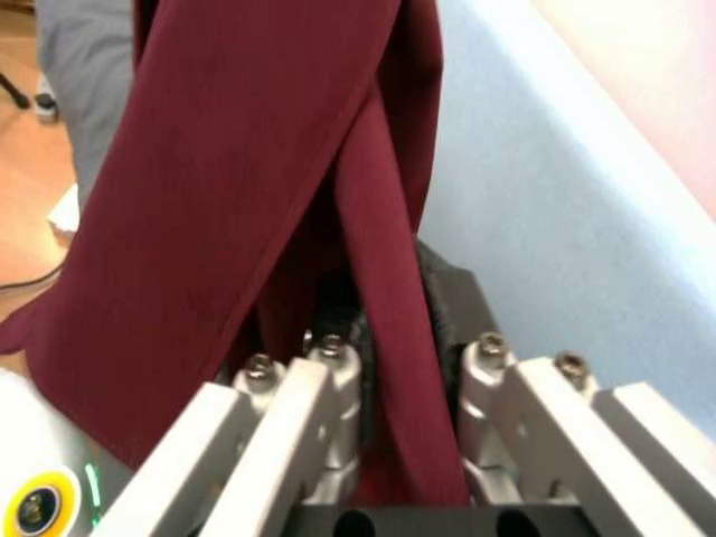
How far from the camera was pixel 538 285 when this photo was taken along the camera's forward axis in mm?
597

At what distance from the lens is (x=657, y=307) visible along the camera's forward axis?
0.473 m

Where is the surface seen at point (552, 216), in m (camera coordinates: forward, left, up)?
(0.564, -0.308, 0.063)

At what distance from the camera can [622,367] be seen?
19.99 inches

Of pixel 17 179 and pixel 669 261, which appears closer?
pixel 669 261

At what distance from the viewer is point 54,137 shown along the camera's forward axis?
1.095 metres

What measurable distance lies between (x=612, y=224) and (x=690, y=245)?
8.8 centimetres

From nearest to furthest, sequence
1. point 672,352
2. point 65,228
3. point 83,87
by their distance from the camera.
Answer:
point 672,352 → point 83,87 → point 65,228

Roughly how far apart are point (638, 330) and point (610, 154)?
190 millimetres

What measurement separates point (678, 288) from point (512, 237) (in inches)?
8.84

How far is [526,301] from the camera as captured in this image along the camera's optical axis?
61.9cm

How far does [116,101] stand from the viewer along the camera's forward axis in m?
0.673

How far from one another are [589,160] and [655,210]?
0.316 ft

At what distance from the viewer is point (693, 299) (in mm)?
452

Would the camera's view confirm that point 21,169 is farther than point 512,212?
Yes

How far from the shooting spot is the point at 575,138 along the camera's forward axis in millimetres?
538

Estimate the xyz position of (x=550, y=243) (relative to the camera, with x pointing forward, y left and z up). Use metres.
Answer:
(0.571, -0.309, 0.033)
